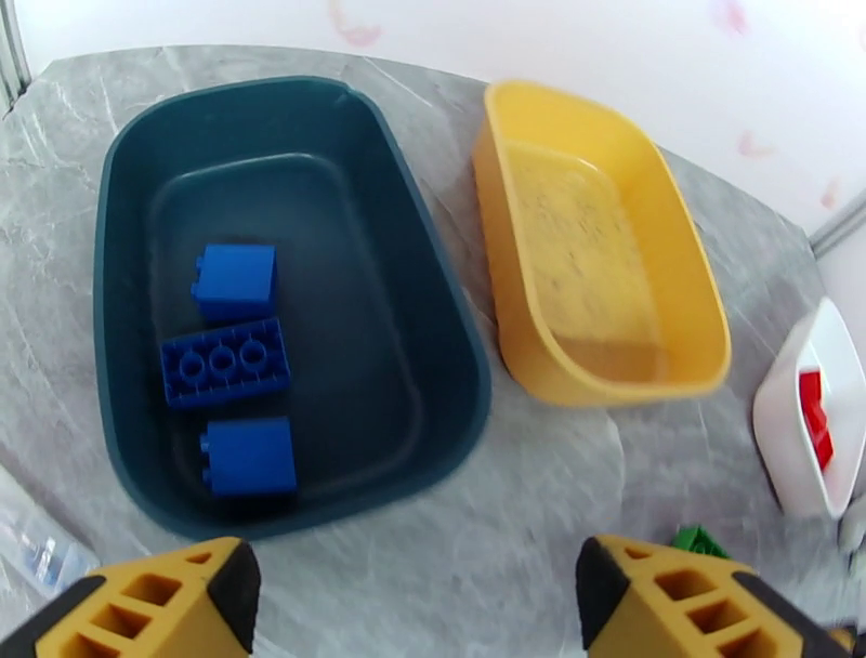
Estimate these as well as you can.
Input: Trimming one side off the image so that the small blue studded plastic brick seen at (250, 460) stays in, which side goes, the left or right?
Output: Right
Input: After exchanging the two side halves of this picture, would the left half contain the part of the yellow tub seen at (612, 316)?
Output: Yes
